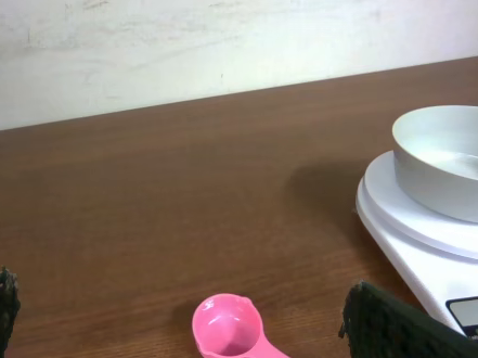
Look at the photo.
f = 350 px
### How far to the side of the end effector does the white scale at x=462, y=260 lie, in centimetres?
19.8 centimetres to the right

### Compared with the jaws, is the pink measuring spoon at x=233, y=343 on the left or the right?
right

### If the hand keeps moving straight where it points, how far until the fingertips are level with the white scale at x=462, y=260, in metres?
0.126 metres

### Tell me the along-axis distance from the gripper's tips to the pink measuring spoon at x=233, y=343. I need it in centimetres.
9.5 centimetres

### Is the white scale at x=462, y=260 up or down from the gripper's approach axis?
down

